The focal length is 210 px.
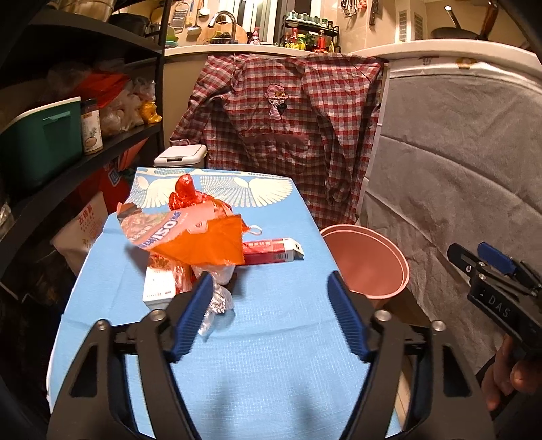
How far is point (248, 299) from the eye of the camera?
273 millimetres

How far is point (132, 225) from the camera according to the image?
304 mm

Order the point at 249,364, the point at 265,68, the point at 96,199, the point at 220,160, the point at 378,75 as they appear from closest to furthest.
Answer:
the point at 249,364 < the point at 96,199 < the point at 378,75 < the point at 265,68 < the point at 220,160

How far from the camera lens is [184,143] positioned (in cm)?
85.9

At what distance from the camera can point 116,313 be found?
216 mm

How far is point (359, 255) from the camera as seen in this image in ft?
1.848

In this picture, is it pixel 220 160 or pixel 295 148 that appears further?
pixel 220 160

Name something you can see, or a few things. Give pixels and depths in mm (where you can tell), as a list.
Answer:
- blue table (257, 338): 226 mm
- white lidded bin (181, 157): 714 mm
- checked shirt (288, 135): 779 mm
- black shelf (85, 162)
- orange plastic wrapper (203, 242): 249 mm
- crumpled clear wrapper (217, 301)

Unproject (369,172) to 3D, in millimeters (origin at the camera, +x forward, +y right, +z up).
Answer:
(620, 320, 156)

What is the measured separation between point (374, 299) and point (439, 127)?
0.404 m

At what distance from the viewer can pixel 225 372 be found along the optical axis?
0.612 ft

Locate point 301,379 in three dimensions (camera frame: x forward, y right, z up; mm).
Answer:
(183, 34, -180)

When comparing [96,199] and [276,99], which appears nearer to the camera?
[96,199]

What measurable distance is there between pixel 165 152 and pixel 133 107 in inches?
10.52

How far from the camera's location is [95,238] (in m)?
0.424

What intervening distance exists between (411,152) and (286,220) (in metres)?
0.371

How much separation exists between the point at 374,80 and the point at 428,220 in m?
0.475

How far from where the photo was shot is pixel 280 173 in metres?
0.897
